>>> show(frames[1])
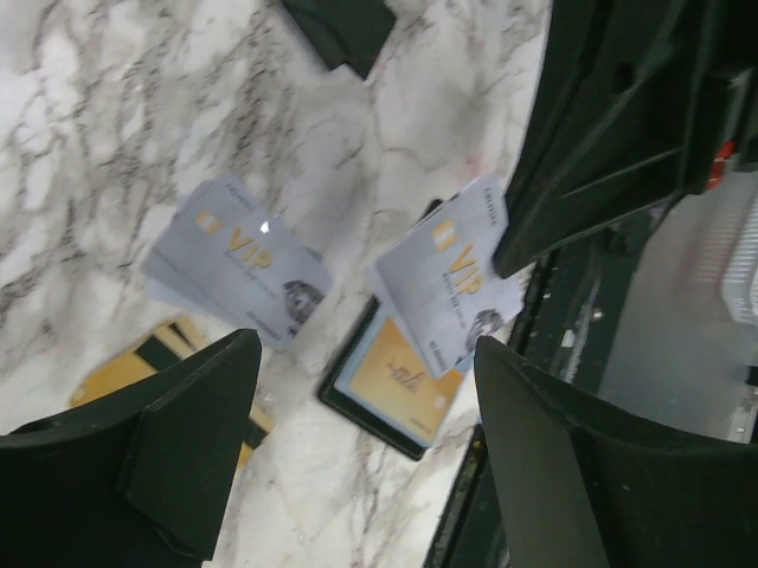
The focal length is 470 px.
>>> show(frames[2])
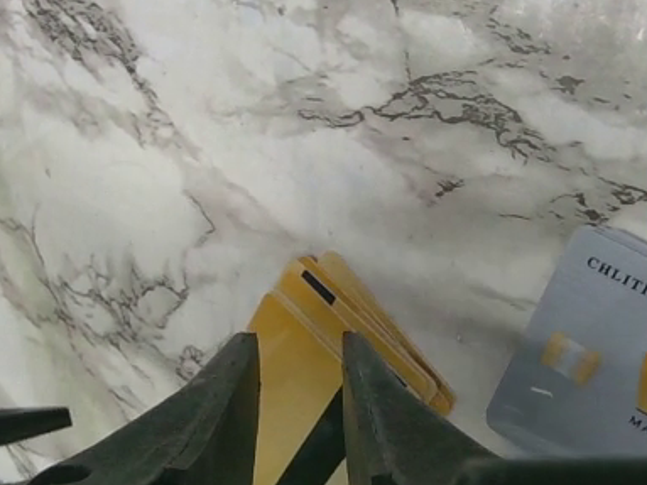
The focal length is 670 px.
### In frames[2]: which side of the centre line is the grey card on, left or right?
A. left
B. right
B.

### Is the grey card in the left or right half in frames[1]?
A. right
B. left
B.

